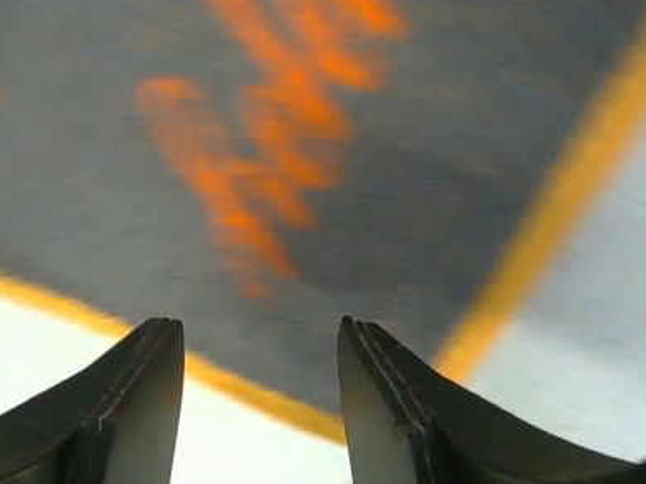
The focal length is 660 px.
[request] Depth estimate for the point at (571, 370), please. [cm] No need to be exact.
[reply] 19
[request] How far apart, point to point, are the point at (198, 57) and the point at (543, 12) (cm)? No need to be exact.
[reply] 8
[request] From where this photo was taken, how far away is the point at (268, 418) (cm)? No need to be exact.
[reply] 22
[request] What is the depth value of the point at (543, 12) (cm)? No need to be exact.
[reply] 15
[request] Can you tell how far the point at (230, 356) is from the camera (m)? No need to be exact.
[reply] 0.21
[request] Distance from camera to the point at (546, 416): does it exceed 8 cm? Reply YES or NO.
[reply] YES
